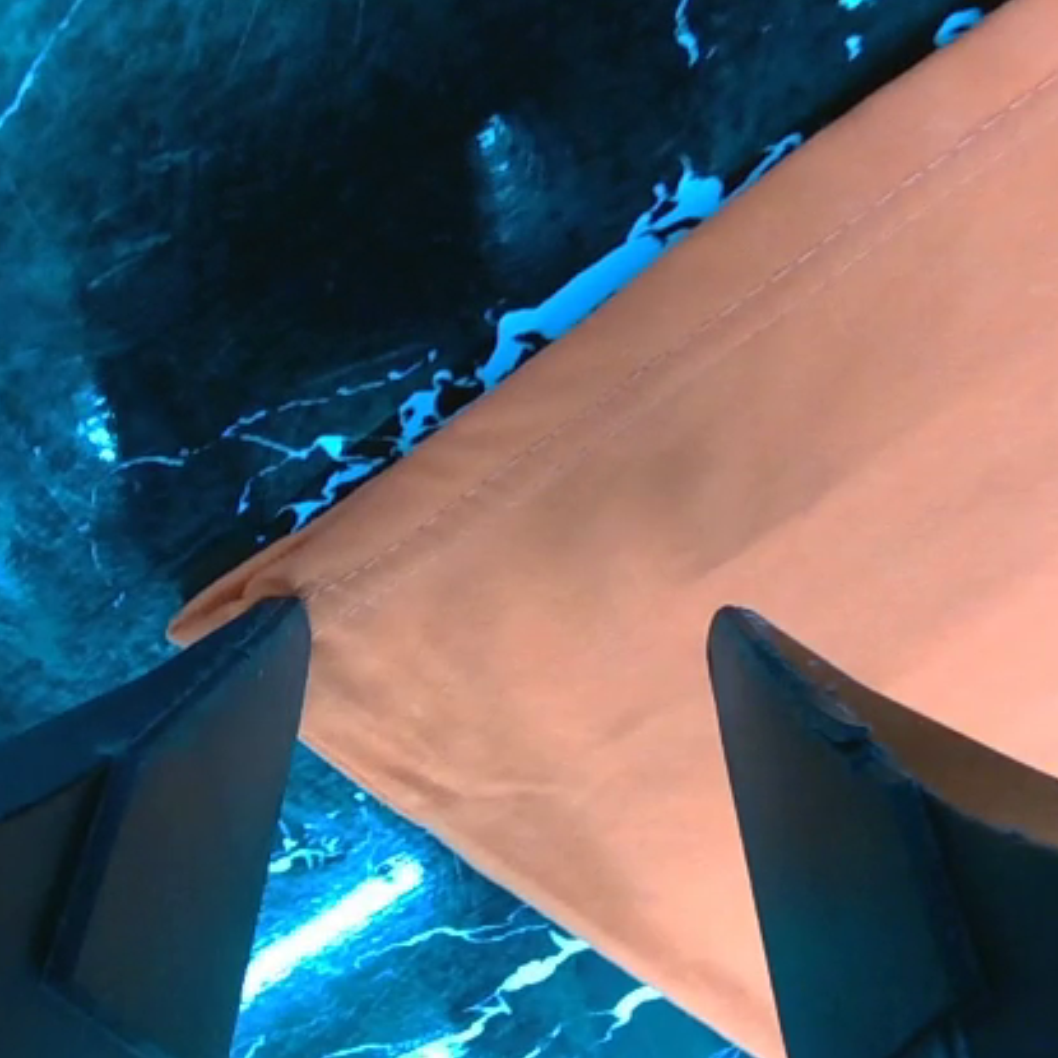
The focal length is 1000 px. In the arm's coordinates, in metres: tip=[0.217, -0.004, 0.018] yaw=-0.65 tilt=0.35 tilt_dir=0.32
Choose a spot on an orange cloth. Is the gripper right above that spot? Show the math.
Orange cloth: pixel (970, 401)
Where the gripper would land: (494, 596)
Error right in the picture ≈ 0.074 m
Error up in the picture ≈ 0.028 m
Picture right, in the arm's axes = (cos(yaw), sin(yaw)) = (cos(-0.65), sin(-0.65)) = (0.796, -0.605)
Picture up, in the arm's axes = (-sin(yaw), cos(yaw)) = (0.605, 0.796)
Move = error right * picture right + error up * picture up = 0.074 * (0.796, -0.605) + 0.028 * (0.605, 0.796) = (0.076, -0.022) m
Goal = tip + move = (0.217, -0.004) + (0.076, -0.022) = (0.293, -0.026) m
Length of the move = sqrt(0.076^2 + (-0.022)^2) = 0.079 m
Lined up (within 0.02 m)? 0.079 >= 0.02, so no
